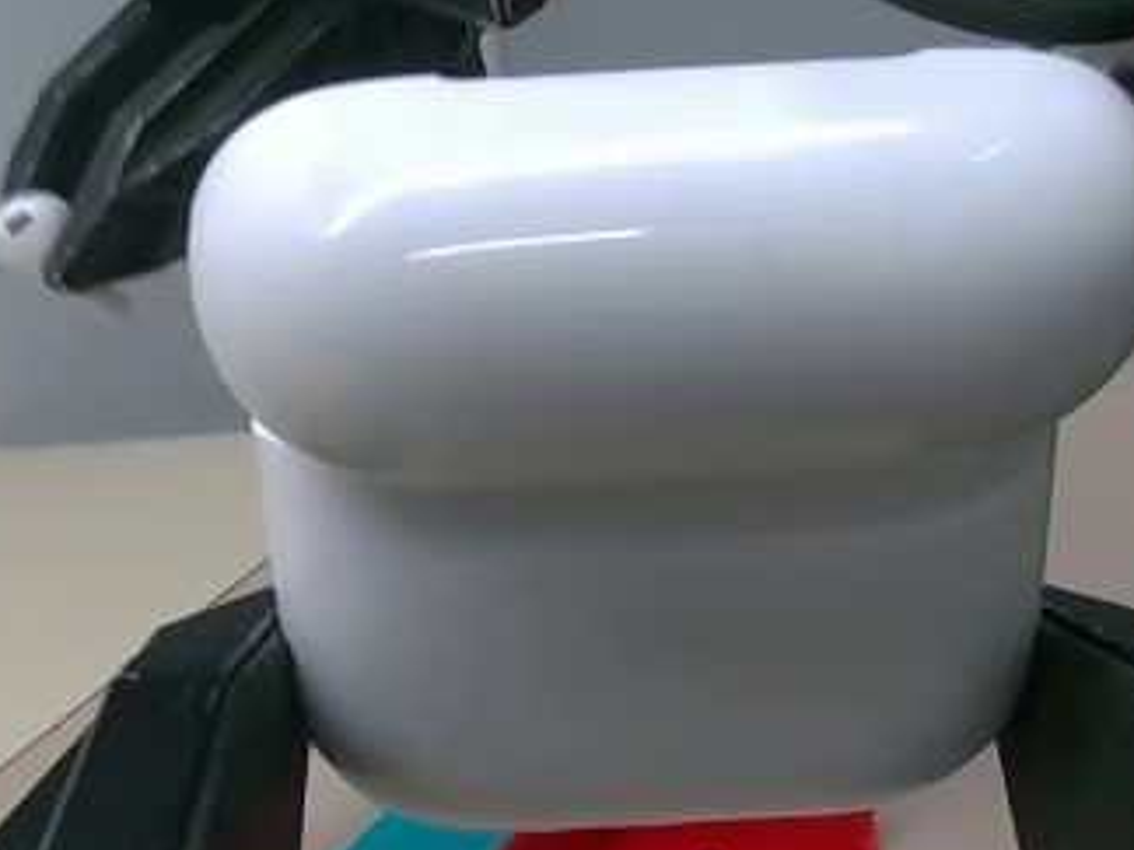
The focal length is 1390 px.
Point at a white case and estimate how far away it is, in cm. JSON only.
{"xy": [659, 393], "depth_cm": 7.1}
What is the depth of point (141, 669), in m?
0.082
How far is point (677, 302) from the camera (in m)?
0.069
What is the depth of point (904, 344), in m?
0.070
